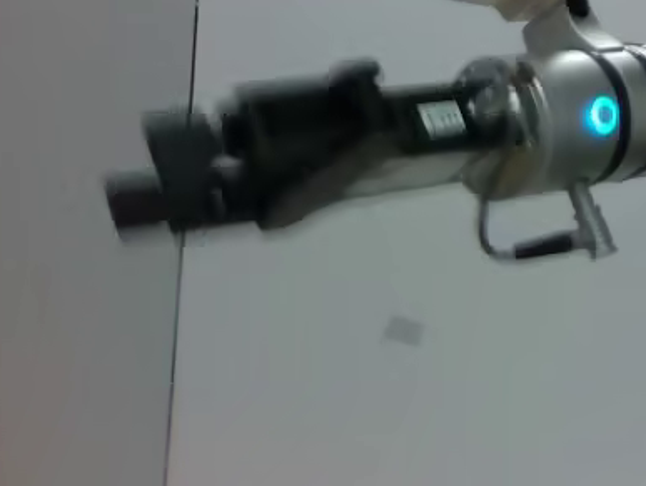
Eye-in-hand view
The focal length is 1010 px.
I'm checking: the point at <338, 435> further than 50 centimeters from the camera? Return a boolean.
True

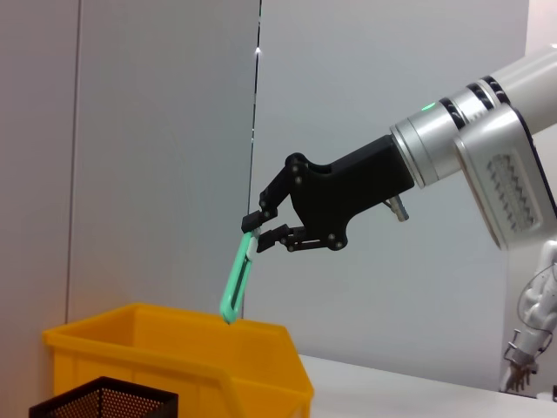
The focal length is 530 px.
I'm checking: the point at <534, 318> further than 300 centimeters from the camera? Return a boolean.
False

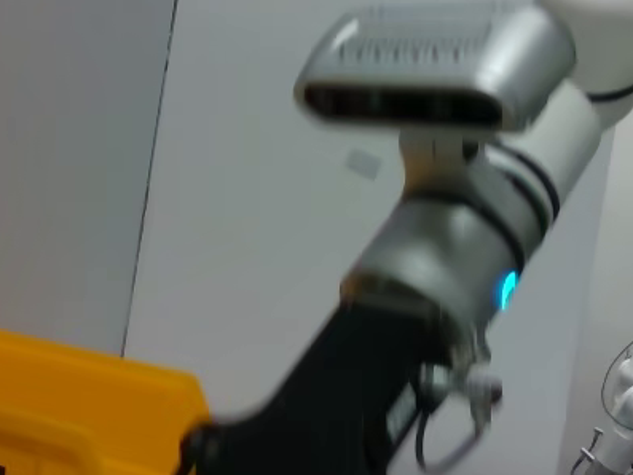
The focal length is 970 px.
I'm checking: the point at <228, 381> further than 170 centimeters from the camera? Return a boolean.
False

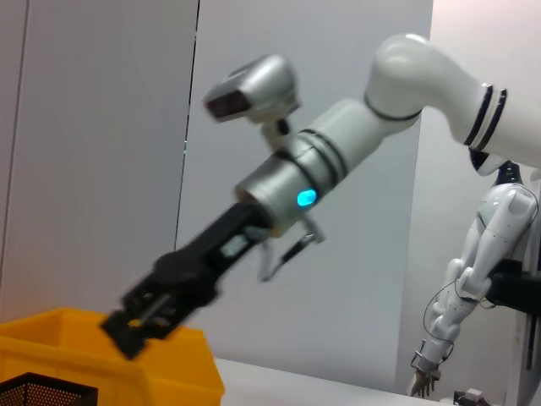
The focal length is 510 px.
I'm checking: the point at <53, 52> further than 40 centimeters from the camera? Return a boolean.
True

